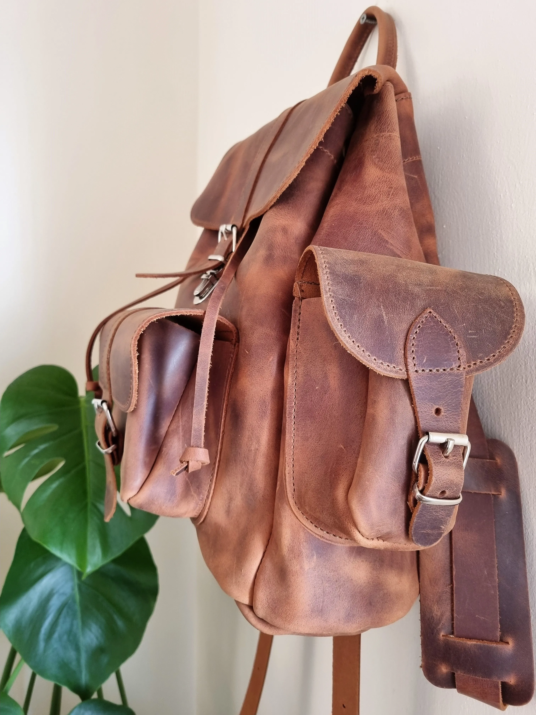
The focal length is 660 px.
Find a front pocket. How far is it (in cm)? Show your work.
Position in the image: (385, 392)
Opposite edges: (357, 542), (411, 261)
Size in the image = √((411 - 357)² + (542 - 261)²) = 286 px
Real size ≈ 16.3 cm
Depth = focal length · real size / size in the image = 660 · 16.3 / 286 = 37.6 cm
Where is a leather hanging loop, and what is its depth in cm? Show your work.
Position in the image: (362, 39)
Opposite edges: (328, 86), (391, 18)
Size in the image = √((391 - 328)² + (86 - 18)²) = 93 px
Real size ≈ 7.7 cm
Depth = focal length · real size / size in the image = 660 · 7.7 / 93 = 54.6 cm
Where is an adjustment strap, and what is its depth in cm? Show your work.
Position in the image: (207, 358)
Opposite edges: (188, 470), (248, 232)
Size in the image = √((248 - 188)² + (470 - 232)²) = 245 px
Real size ≈ 16.6 cm
Depth = focal length · real size / size in the image = 660 · 16.6 / 245 = 44.7 cm
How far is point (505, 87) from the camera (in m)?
0.429
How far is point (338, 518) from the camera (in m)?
0.393
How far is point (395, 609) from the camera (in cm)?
43.9
